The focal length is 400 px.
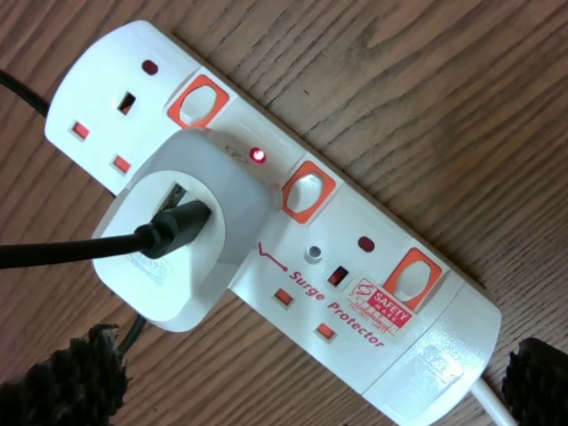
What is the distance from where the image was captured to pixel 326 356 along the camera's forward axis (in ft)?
0.534

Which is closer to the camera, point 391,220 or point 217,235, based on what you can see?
point 217,235

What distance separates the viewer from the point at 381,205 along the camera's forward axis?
0.547 feet

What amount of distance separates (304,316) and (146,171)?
8.2 centimetres

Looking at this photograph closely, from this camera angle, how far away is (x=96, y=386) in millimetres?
87

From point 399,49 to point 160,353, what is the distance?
0.618 ft

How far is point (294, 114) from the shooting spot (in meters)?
0.174

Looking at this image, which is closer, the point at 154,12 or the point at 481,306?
the point at 481,306

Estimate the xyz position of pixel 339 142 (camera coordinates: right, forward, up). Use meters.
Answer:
(0.025, 0.172, 0.031)

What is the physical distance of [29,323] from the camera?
0.760 ft

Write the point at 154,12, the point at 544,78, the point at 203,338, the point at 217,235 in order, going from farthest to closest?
1. the point at 203,338
2. the point at 154,12
3. the point at 544,78
4. the point at 217,235

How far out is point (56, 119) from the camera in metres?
0.172

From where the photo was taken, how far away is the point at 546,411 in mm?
77

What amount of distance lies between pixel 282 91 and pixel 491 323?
12.9 cm

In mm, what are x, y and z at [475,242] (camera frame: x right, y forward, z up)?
(84, 165, -13)

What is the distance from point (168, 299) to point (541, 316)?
0.155 metres

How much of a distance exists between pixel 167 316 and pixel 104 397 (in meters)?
0.049

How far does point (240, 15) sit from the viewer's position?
0.172m

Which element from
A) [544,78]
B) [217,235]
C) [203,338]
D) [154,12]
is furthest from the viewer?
[203,338]

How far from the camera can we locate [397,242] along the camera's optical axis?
5.96 inches

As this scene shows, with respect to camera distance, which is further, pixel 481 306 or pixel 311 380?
pixel 311 380

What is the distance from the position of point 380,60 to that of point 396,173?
48 mm

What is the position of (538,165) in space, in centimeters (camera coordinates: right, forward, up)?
(10.5, 15.4, 1.9)
